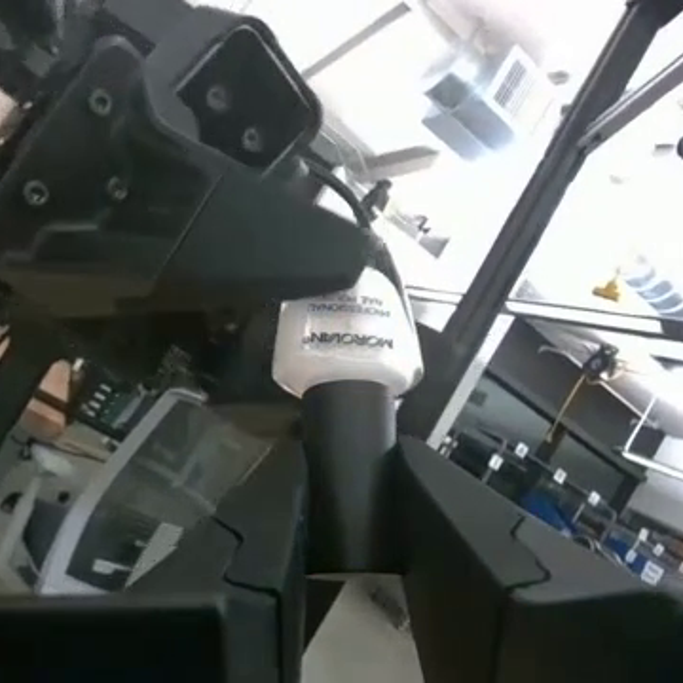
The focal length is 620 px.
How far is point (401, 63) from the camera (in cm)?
361.9
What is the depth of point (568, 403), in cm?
528.7
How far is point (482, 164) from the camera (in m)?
3.537
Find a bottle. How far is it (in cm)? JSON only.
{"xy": [346, 346], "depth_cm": 10.7}
